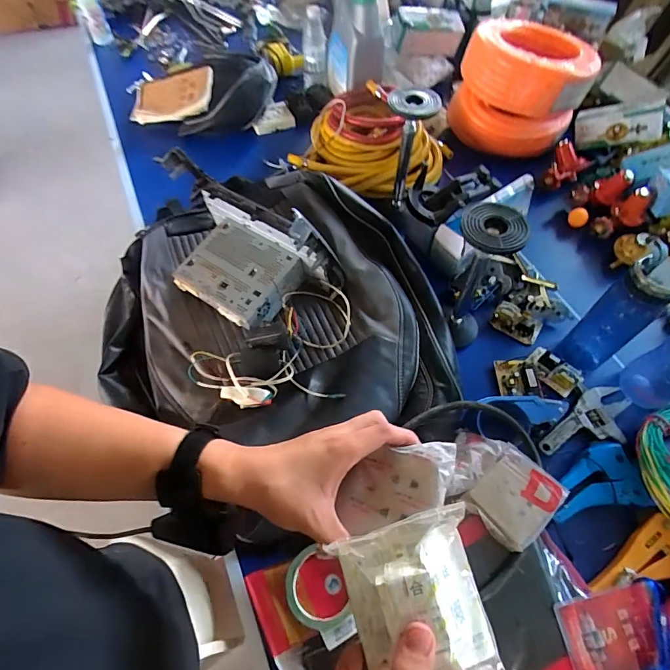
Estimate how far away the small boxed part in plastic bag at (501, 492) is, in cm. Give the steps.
Edges: (456, 439), (552, 518)
Real size: about 17.4 cm
Apparent size = sqrt((552 - 456)^2 + (518 - 439)^2) = 124 px
Focal length: about 410 px
Distance = focal length * real size / apparent size = 410 * 17.4 / 124 = 57.5 cm
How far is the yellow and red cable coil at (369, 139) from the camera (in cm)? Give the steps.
Edges: (325, 104), (434, 184)
Real size: about 32.7 cm
Apparent size = sqrt((434 - 325)^2 + (184 - 104)^2) = 135 px
Distance = focal length * real size / apparent size = 410 * 32.7 / 135 = 99.3 cm
